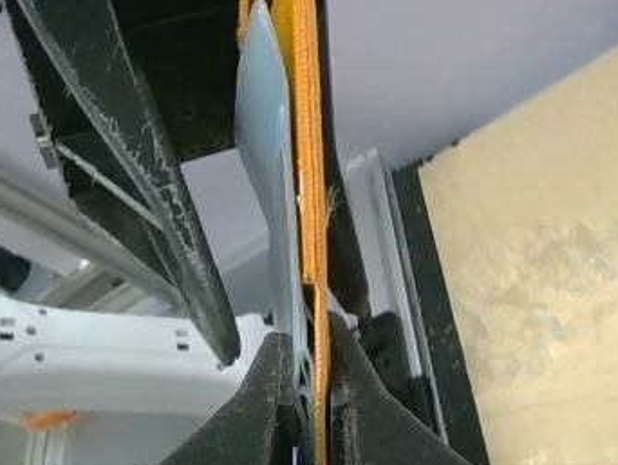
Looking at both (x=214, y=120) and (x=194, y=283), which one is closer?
(x=194, y=283)

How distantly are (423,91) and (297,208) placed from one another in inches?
23.41

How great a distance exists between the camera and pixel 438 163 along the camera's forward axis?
2.284ft

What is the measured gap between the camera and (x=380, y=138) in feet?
2.41

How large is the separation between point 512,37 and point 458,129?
0.364 feet

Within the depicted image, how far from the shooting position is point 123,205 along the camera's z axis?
0.20 meters

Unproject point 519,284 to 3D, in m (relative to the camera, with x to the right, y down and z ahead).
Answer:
(0.170, 0.042, 0.568)

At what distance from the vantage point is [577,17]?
62.8cm

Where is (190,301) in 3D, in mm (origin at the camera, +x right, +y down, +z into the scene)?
(-29, 17, 175)

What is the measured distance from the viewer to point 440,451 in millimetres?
84

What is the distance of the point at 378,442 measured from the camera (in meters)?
0.09

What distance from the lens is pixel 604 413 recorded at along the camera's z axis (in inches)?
18.59

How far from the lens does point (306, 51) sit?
0.406 feet

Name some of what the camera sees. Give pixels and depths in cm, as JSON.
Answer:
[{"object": "holder", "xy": [304, 98], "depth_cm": 12.1}]

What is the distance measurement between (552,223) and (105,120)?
0.48 m

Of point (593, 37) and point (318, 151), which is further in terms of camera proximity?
point (593, 37)

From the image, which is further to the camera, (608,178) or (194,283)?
(608,178)

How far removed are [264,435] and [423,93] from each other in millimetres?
633
